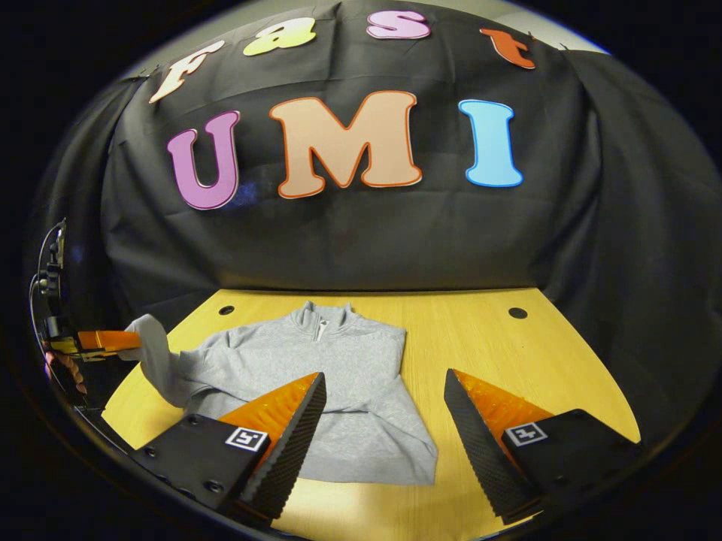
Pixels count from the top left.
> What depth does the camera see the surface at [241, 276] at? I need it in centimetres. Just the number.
72.7
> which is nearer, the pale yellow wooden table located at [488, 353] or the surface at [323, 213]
pale yellow wooden table located at [488, 353]
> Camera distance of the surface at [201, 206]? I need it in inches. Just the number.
23.2
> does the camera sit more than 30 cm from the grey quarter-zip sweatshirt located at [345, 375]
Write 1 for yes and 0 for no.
1
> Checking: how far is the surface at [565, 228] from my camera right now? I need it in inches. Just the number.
22.7
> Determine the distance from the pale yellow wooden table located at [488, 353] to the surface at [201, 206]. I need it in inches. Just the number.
34.5
